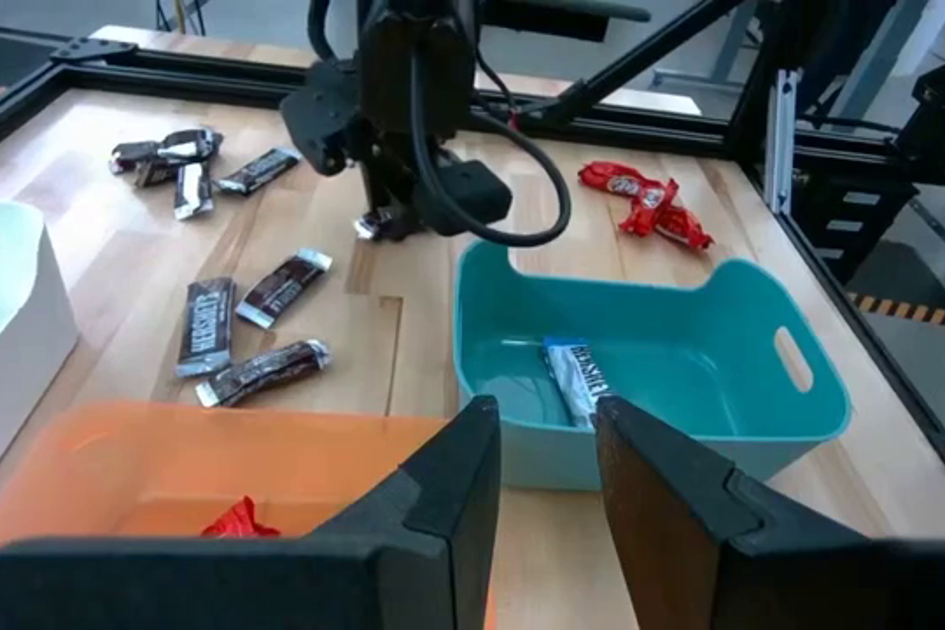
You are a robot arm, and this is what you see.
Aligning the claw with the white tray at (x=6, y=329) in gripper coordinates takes 25 centimeters left and 4 centimeters down.
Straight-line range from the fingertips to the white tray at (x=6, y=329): 30 centimeters.
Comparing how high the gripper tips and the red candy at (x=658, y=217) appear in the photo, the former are lower.
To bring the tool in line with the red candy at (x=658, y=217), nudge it right.
